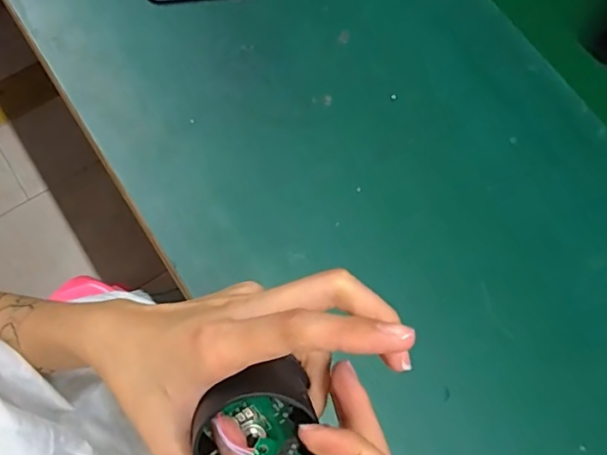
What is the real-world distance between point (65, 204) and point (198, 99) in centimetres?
83.0

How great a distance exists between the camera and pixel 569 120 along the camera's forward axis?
46.2 cm

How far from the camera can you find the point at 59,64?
39.0 centimetres

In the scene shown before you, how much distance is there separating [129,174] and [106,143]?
3.0 centimetres

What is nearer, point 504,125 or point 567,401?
point 567,401

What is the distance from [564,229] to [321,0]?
0.262 meters

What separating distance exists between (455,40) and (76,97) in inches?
12.19

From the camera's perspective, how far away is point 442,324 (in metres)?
0.394

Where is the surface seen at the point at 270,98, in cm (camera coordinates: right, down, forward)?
(-2.8, -10.2, 41.8)

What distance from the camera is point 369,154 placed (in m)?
0.418

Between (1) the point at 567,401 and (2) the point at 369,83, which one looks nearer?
(1) the point at 567,401

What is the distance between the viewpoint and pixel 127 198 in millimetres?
373

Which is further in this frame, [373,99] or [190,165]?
[373,99]

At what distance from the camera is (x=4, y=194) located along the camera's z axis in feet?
3.555

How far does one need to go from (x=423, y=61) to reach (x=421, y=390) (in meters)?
0.256

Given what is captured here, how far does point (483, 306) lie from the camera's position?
1.328 ft

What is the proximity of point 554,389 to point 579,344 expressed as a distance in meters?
0.038

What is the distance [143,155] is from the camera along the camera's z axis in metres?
0.381

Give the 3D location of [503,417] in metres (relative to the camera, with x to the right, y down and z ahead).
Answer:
(0.130, 0.128, 0.383)

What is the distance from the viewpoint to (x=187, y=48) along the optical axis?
1.358ft

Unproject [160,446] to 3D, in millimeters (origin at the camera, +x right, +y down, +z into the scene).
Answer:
(-64, 98, 227)
